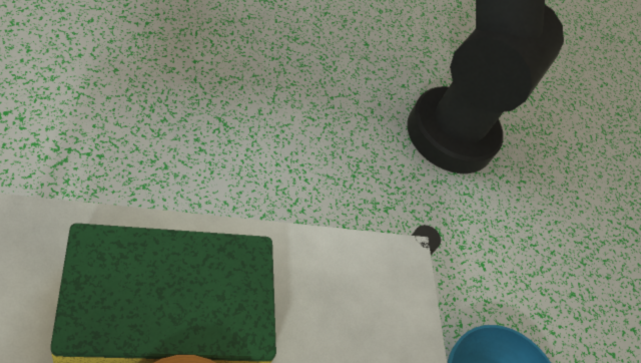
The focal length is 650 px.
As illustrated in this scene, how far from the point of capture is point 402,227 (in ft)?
2.489

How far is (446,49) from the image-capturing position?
0.958m

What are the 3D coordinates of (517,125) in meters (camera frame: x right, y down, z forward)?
(0.272, -0.077, 0.907)

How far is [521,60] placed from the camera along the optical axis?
67.5cm

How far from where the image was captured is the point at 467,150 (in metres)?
0.805

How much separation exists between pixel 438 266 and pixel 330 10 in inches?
16.20

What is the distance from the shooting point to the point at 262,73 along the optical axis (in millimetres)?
834

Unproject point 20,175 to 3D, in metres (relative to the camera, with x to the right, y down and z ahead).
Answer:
(-0.309, -0.006, 0.665)

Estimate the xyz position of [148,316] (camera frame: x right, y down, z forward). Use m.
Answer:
(-0.087, 0.068, 0.328)

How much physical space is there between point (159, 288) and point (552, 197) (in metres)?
0.640

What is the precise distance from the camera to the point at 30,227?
14.66 inches

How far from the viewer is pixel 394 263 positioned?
42.5 cm

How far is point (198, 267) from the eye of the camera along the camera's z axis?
35.0 cm

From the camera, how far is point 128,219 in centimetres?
39.2
